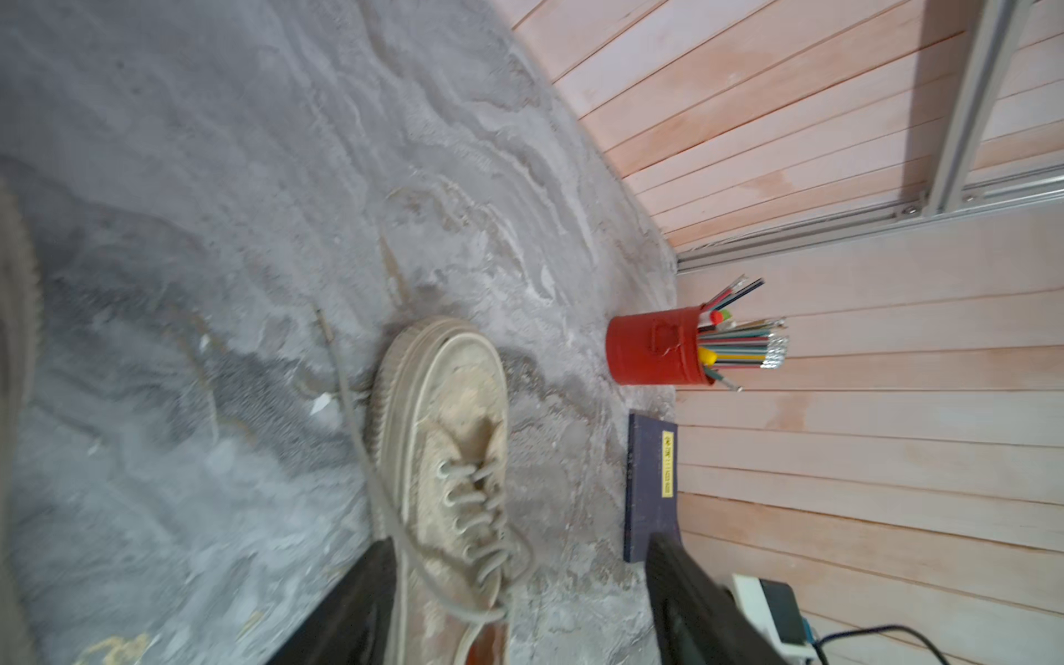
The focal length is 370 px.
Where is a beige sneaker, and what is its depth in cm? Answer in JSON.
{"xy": [438, 425], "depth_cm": 22.2}
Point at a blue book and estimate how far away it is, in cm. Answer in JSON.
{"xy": [651, 490], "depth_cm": 52.7}
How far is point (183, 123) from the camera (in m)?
0.180
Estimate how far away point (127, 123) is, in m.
0.165
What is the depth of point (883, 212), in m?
0.602
